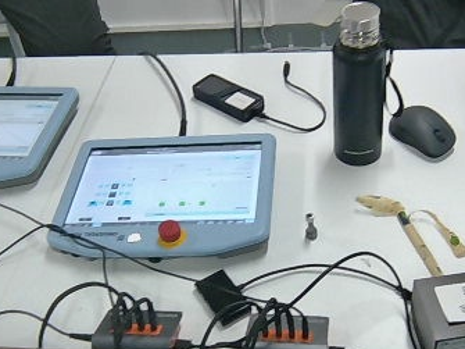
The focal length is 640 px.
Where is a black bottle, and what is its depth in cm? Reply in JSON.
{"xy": [360, 52], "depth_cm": 80.0}
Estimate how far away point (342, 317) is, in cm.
75.3
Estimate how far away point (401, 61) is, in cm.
109.7
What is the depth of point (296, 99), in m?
1.048
